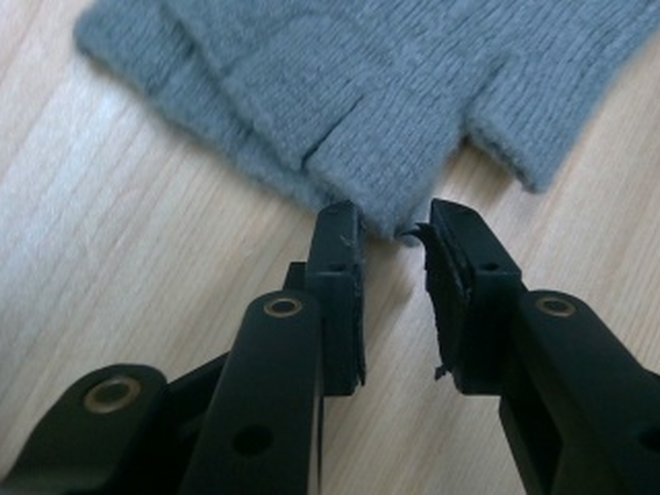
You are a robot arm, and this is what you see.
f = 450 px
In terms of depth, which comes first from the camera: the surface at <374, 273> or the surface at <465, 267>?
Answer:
The surface at <465, 267>
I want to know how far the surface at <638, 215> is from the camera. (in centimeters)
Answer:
About 12.8 centimeters
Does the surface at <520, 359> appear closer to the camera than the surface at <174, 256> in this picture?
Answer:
Yes
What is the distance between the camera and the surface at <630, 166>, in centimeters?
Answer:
About 12.8 centimeters
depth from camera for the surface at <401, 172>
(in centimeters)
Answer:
About 10.9 centimeters
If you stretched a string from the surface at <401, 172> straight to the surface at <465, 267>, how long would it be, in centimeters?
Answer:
About 3.8 centimeters
